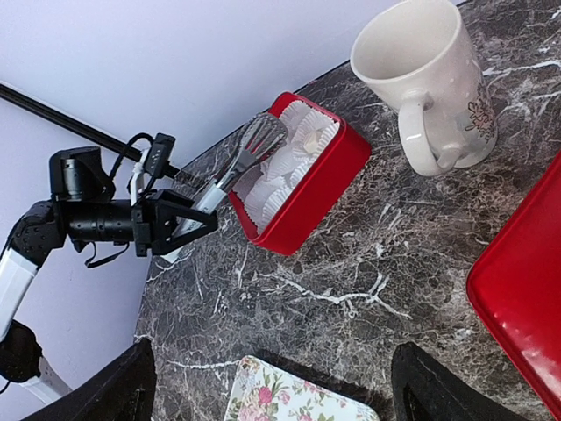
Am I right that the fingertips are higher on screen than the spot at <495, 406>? Yes.
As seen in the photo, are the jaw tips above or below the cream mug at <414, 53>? Below.
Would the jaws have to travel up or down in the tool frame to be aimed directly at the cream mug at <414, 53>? Up.
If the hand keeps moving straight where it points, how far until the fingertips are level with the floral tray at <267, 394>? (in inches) Around 5.1 inches.
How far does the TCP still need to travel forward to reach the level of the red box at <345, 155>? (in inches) Around 10.3 inches.
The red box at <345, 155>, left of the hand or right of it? Right.
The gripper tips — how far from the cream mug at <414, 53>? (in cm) Around 25.2 centimetres.
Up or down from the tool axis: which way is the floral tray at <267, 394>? Down.
